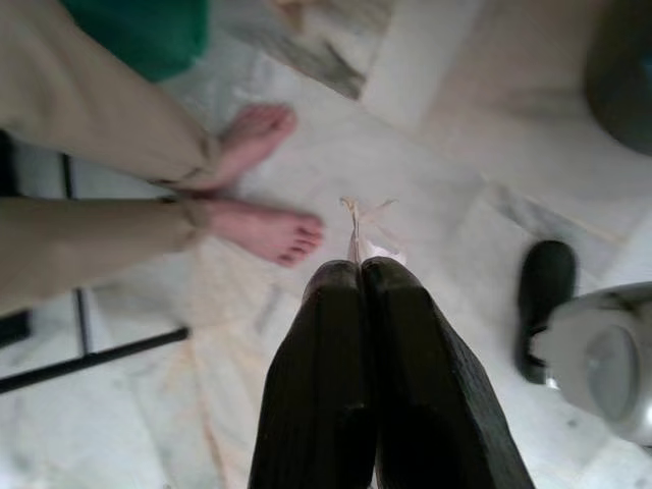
What's the camera depth reading for the marble floor @ (x=479, y=195) in meters? Round it.
0.58 m

Distance of pixel (x=324, y=18) from the lens in meters? Round it.
0.63 m

Depth to pixel (x=4, y=300), please. I need it in meters. Round it.
0.34 m

At what distance from the camera does pixel (x=549, y=266) appear in meters? Round it.
0.54 m

